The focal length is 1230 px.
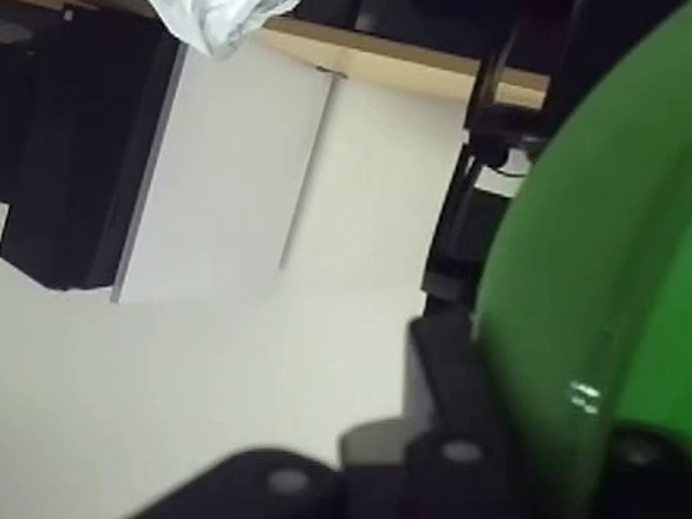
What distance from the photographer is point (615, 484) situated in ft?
0.410

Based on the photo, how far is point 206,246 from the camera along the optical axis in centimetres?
228.9

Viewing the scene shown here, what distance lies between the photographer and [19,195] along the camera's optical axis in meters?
2.095

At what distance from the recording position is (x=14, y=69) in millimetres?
2698

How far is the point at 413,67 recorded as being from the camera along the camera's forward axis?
201.0 cm

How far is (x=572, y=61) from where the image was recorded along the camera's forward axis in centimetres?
31.3

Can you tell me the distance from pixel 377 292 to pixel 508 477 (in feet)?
8.033

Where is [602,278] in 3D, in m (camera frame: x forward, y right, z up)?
(0.128, 0.026, -0.002)

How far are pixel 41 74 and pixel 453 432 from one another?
2.083m

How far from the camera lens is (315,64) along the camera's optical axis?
240.8 centimetres

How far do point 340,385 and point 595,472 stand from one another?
2.500 m

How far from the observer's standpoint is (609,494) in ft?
0.406

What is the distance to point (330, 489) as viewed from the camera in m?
0.119

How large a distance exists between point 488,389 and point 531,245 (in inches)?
0.73

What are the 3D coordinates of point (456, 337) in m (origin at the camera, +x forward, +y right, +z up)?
(0.161, 0.014, -0.010)

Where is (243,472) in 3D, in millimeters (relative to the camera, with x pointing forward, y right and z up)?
(120, -10, -21)
